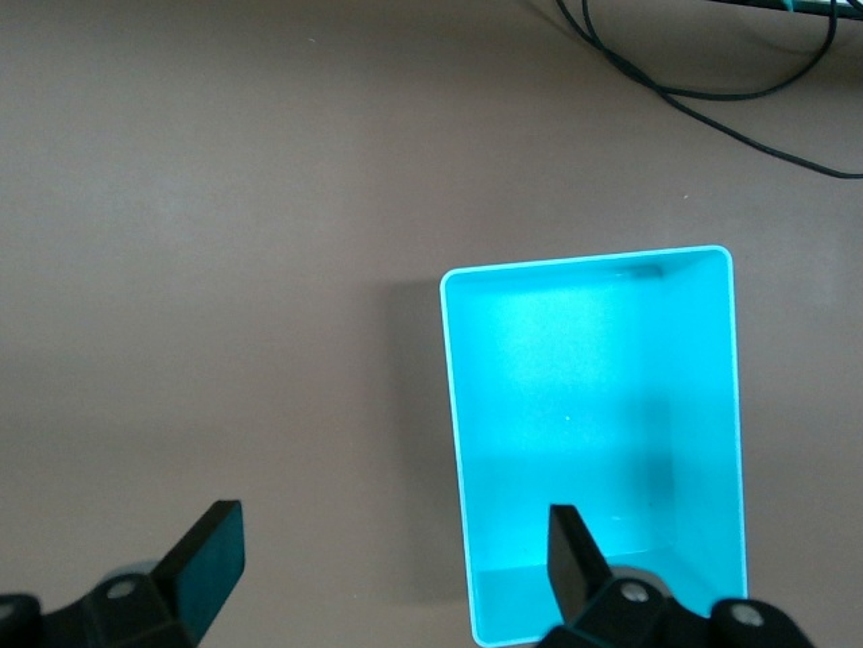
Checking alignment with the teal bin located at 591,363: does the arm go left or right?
Going by the photo, right.
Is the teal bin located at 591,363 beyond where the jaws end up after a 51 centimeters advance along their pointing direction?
No
